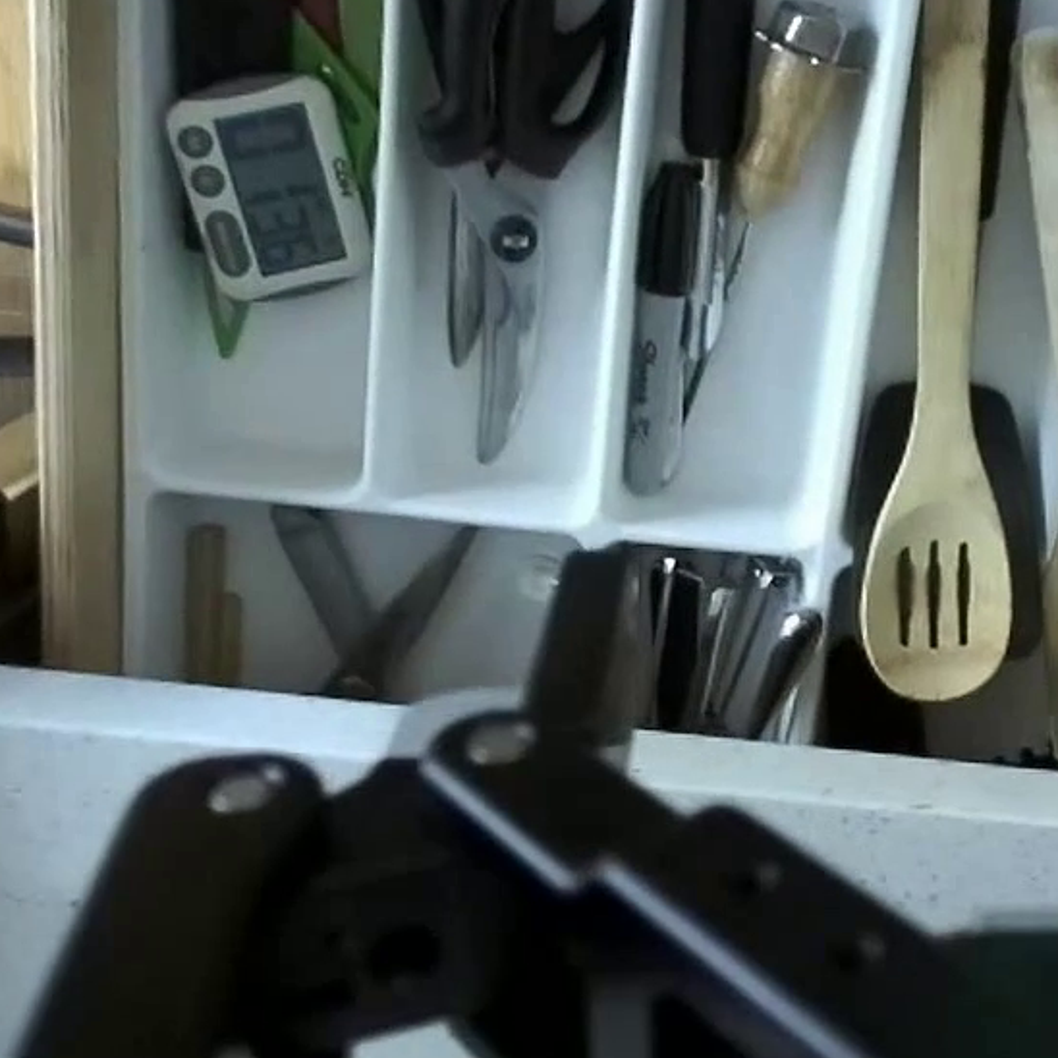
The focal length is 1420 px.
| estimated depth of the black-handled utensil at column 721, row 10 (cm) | 52.7 |
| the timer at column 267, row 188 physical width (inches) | 2.5 |
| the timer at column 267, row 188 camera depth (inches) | 21.7 |
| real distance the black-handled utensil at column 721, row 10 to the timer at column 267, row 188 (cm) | 18.9 |
